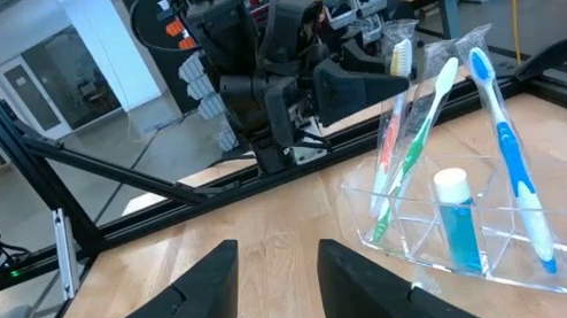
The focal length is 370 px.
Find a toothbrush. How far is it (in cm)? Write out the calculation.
Position in the image: (483, 72)
Endpoints: (474, 48), (553, 274)
Size in the image = √((553 − 474)² + (274 − 48)²) = 239 px
True size ≈ 18.2 cm
Distance = focal length × true size ÷ size in the image = 370 × 18.2 ÷ 239 = 28.2 cm
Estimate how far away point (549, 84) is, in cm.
47.1
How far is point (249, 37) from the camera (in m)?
0.390
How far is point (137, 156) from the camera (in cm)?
412.3
